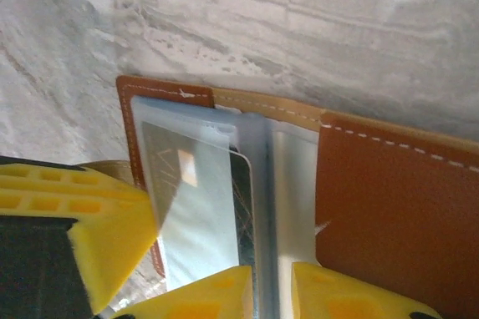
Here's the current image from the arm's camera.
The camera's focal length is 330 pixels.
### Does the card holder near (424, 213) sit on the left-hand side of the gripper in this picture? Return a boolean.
False

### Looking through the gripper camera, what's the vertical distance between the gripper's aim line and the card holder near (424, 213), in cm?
Up by 3.4 centimetres.

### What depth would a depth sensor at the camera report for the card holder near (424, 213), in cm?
6.4 centimetres.

